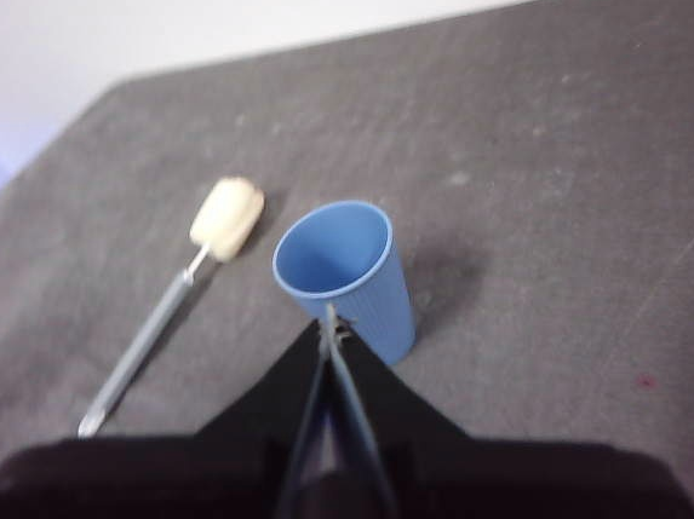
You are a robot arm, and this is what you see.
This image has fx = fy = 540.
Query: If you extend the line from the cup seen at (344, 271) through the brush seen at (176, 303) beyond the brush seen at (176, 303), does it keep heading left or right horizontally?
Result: Left
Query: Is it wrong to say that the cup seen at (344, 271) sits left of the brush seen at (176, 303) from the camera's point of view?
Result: Yes
